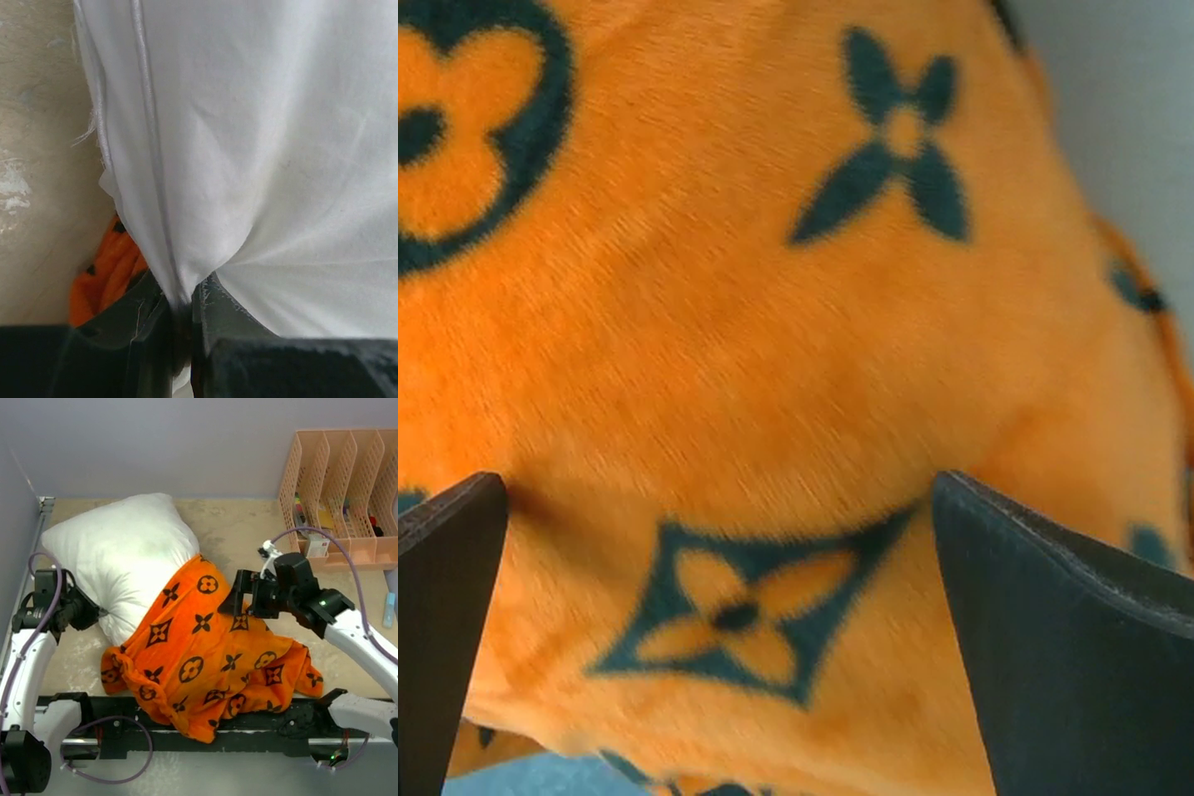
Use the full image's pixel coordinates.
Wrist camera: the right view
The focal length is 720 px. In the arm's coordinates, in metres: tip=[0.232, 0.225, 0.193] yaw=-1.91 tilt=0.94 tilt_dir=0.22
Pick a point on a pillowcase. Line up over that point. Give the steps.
Pillowcase: pixel (672, 250)
Where the gripper would land: (717, 483)
Error right in the picture ~ -0.005 m
Error up in the picture ~ 0.048 m
Picture right, in the arm's axes = (cos(yaw), sin(yaw)) = (cos(-1.91), sin(-1.91)) = (-0.333, -0.943)
Picture up, in the arm's axes = (-sin(yaw), cos(yaw)) = (0.943, -0.333)
Move = error right * picture right + error up * picture up = -0.005 * (-0.333, -0.943) + 0.048 * (0.943, -0.333) = (0.047, -0.011) m
Target = tip + move = (0.232, 0.225) + (0.047, -0.011) = (0.279, 0.214) m
Distance to move = sqrt(0.047**2 + (-0.011)**2) = 0.048 m
Already lined up (within 0.02 m)? 0.048 >= 0.02, so no
